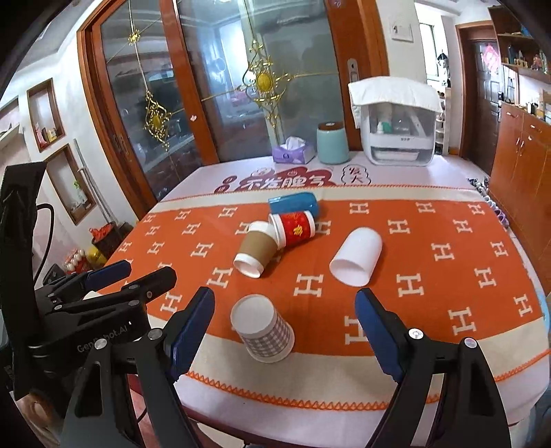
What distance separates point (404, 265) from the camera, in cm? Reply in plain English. Its depth is about 33.7 cm.
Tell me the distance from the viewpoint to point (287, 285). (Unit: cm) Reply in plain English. 35.8 cm.
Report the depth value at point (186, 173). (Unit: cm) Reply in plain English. 127.2 cm, roughly.
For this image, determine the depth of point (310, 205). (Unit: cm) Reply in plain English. Somewhere near 44.9 cm.
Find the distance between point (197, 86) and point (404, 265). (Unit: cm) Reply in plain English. Roughly 102.6 cm in a straight line.
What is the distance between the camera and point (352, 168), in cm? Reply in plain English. 65.6 cm, roughly.
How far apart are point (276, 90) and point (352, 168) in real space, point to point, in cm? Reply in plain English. The distance is about 45.4 cm.
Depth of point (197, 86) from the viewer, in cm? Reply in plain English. Roughly 71.8 cm.
